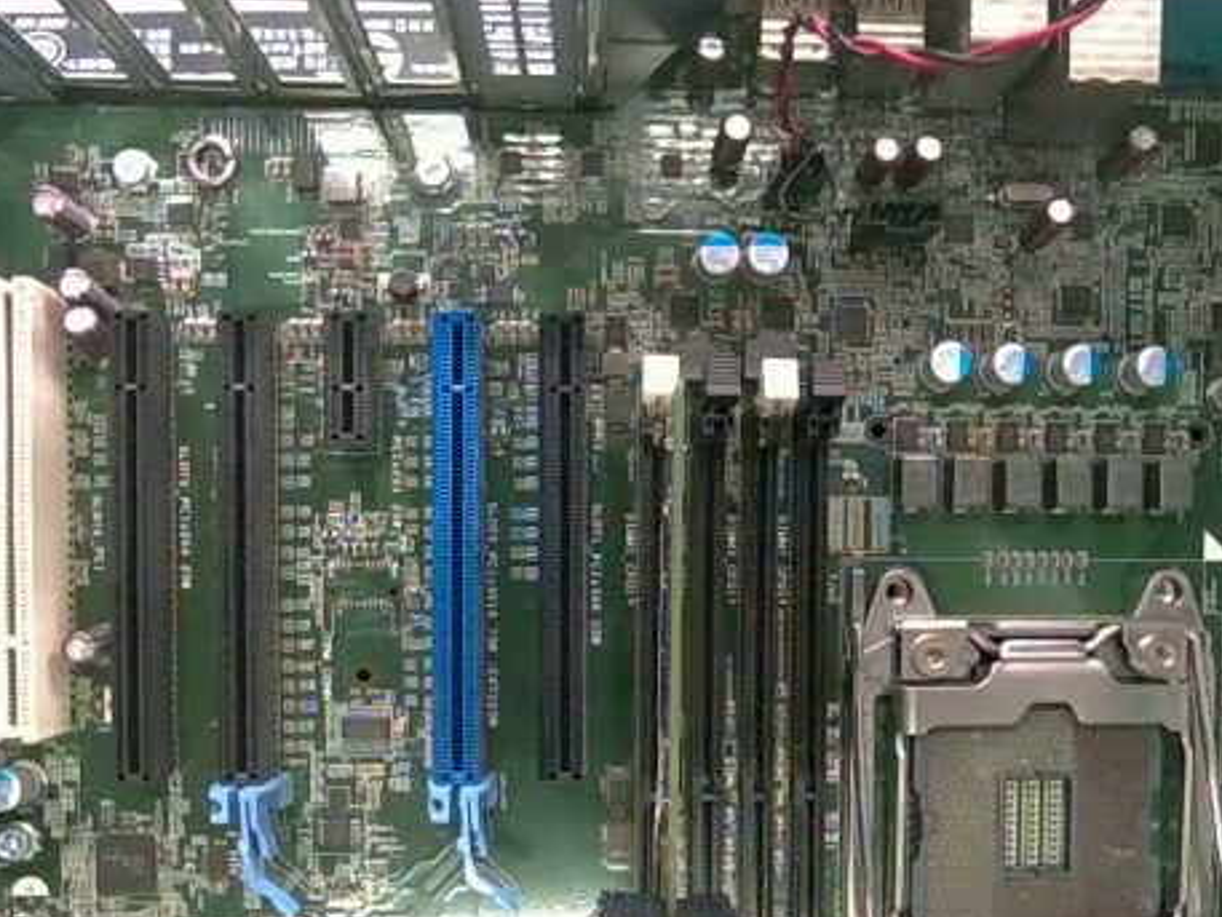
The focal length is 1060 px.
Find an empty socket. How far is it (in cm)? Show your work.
Location: (1038, 803)
Edge pixels: (859, 811), (1217, 814)
Size in the image = sqrt((1217 - 859)^2 + (814 - 811)^2) = 358 px
Real size ≈ 7.5 cm
Depth = focal length * real size / size in the image = 1060 * 7.5 / 358 = 22.2 cm
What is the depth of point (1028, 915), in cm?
21.2
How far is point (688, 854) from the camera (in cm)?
21.1
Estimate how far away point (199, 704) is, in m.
0.208
